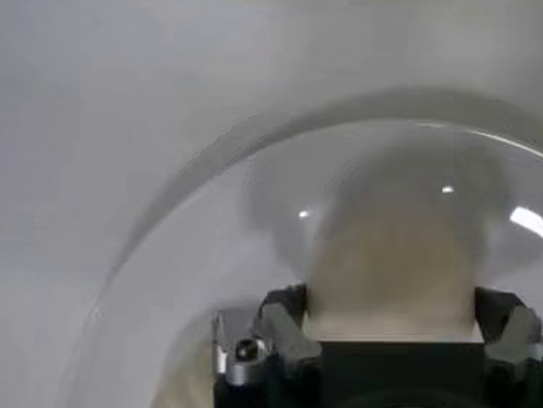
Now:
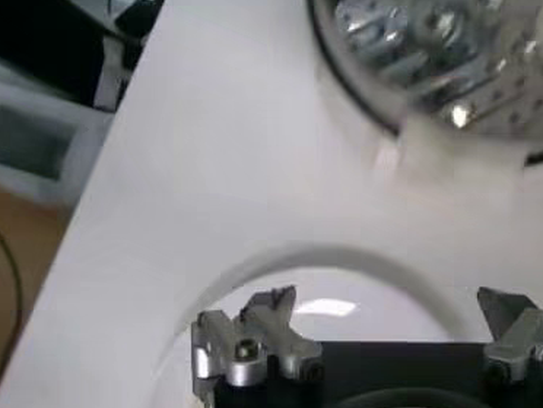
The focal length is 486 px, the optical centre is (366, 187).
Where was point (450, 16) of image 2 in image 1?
out of view
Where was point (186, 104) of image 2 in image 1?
out of view
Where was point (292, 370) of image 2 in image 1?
on the gripper
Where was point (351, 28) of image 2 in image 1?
out of view
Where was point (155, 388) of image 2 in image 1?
[84, 393]
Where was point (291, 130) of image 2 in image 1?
out of view
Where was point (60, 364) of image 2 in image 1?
out of view
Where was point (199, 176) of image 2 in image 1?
out of view
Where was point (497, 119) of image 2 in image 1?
out of view
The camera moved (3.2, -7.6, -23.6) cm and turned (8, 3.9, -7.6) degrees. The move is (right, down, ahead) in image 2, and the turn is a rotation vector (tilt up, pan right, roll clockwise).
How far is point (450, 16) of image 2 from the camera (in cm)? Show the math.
Same point in image 1: out of view, so can't triangulate
Estimated depth ~ 39.2 cm
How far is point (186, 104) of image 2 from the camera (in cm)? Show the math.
Same point in image 1: out of view, so can't triangulate
Estimated depth ~ 50.8 cm
